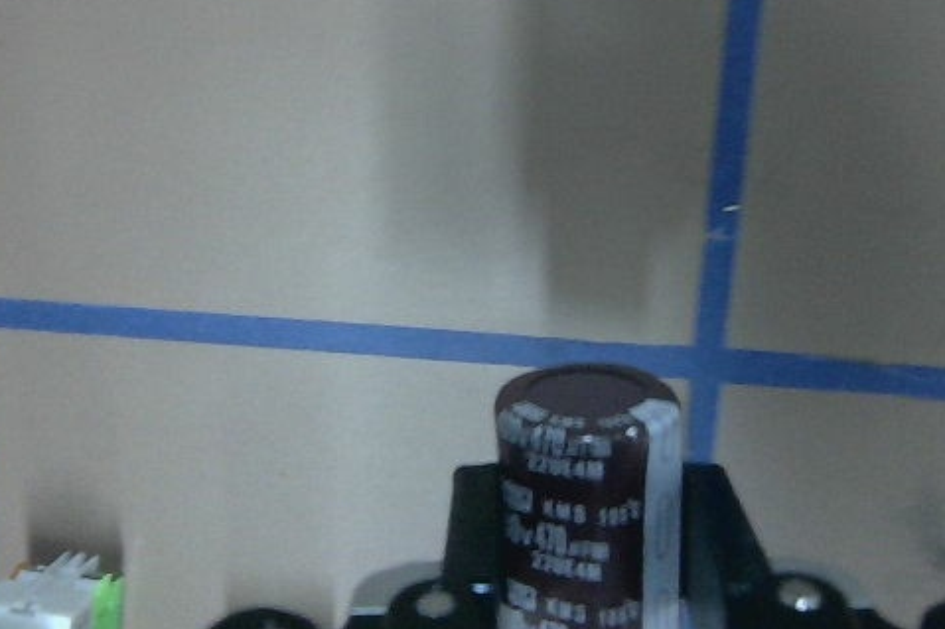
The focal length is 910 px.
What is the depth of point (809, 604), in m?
0.111
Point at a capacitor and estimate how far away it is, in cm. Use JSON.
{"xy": [586, 432], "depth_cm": 14.0}
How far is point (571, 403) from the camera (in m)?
0.148
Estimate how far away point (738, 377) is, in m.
0.264
